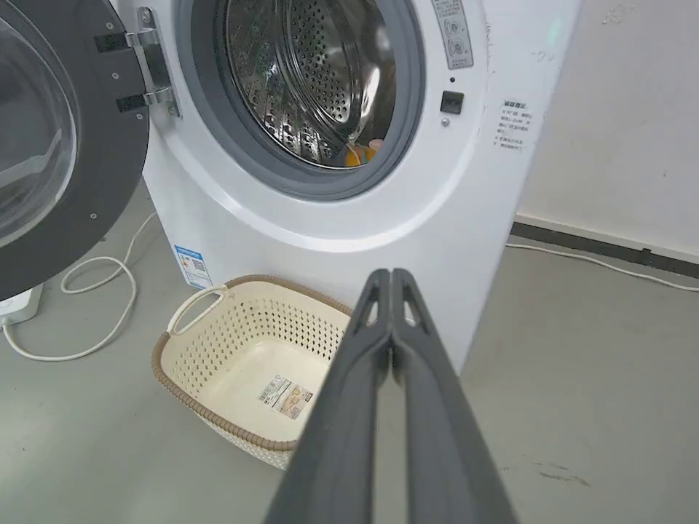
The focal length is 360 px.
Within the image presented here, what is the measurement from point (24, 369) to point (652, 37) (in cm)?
137.1

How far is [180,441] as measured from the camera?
0.589 meters

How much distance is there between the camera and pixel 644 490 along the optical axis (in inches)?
19.41

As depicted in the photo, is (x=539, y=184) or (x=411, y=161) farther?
(x=539, y=184)

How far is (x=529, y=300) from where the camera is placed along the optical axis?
80.3 cm

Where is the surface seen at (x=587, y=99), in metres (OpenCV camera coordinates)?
(0.522, -0.359, 0.725)

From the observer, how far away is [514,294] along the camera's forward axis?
32.28 inches

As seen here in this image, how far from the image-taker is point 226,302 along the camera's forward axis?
648 millimetres

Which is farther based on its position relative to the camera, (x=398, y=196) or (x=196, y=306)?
(x=196, y=306)

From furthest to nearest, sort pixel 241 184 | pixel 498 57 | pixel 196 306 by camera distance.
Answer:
pixel 196 306
pixel 241 184
pixel 498 57

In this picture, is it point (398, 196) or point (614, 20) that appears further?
point (614, 20)

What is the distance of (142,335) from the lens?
758mm

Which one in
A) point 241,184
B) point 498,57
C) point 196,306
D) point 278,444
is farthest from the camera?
point 196,306

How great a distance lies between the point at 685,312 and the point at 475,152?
0.794 m

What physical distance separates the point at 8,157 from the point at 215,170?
254mm

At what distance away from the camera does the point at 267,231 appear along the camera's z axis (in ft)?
1.985

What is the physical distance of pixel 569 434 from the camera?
1.865ft

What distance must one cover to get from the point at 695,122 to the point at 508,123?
66.4 centimetres

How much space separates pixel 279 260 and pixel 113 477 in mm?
410

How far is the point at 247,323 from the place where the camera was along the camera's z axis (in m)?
0.696

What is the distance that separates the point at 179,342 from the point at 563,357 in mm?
709

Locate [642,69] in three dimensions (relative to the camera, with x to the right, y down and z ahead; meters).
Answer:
(0.596, -0.394, 0.650)

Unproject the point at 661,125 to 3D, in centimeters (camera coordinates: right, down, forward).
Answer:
(67.1, -29.5, 68.7)
